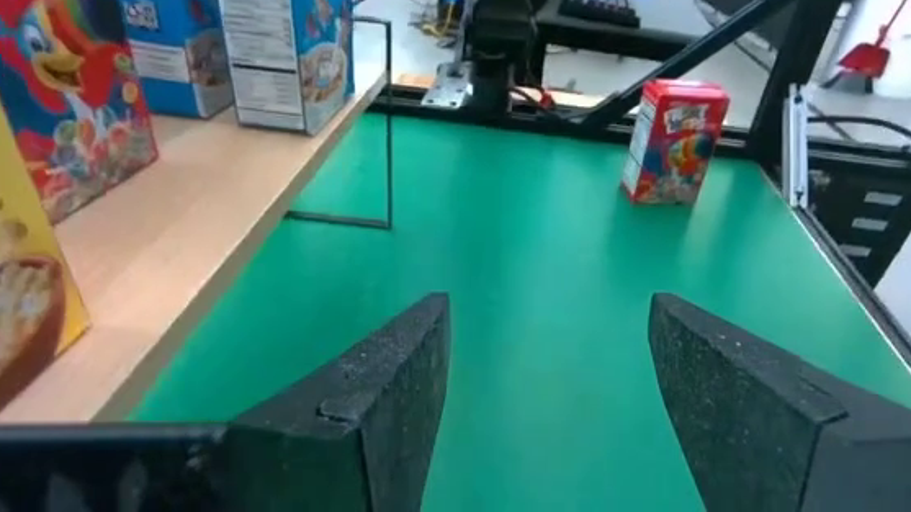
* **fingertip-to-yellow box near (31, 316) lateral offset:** left 135 mm
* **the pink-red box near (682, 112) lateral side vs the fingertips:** right
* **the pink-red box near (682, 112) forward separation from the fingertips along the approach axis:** 417 mm
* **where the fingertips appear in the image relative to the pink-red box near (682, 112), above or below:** below
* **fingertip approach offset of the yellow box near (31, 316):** 25 mm
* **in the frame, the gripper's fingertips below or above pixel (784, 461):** above
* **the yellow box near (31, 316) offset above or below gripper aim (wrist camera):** down 15 mm
